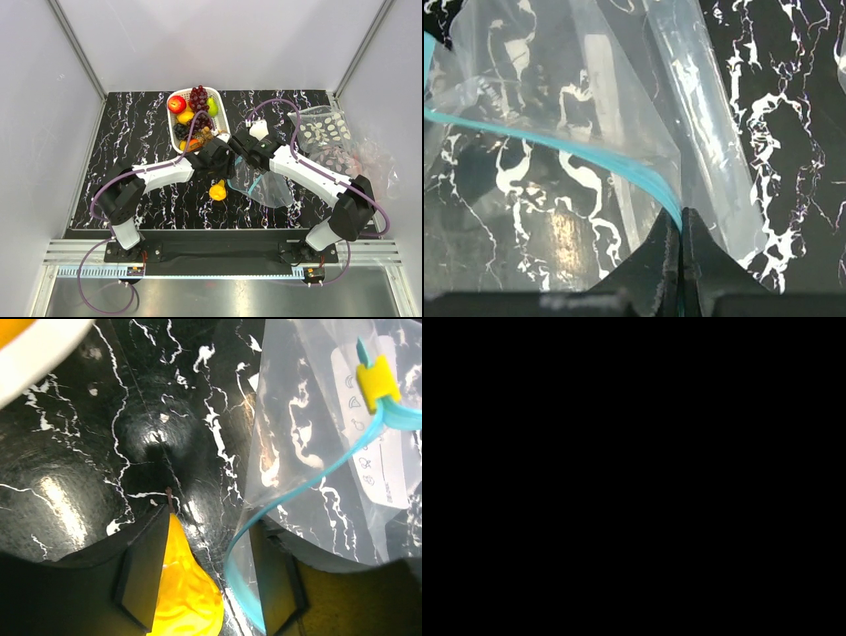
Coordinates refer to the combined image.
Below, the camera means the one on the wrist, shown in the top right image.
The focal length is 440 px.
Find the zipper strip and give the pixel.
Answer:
(553, 143)

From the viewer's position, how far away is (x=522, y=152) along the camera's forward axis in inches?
11.01

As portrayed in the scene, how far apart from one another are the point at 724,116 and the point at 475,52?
166 mm

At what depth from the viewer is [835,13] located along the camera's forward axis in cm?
31.7

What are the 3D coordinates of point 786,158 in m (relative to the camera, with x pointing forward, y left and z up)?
(0.327, -0.118, 0.000)

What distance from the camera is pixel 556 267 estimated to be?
0.977 ft

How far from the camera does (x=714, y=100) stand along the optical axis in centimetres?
30.3

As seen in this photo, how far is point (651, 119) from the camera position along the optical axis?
295mm

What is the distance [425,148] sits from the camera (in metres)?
0.266

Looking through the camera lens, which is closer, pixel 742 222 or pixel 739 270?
pixel 739 270

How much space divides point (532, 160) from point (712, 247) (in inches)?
7.75

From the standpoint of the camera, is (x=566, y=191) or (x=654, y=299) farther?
(x=566, y=191)

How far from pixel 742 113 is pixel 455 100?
0.188 metres

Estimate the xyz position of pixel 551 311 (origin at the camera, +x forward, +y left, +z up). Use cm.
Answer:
(3.4, 0.6, -1.2)

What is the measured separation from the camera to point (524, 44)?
0.884ft

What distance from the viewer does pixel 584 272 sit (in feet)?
0.993

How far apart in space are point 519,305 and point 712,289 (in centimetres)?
5.1

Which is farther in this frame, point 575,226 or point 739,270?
point 575,226
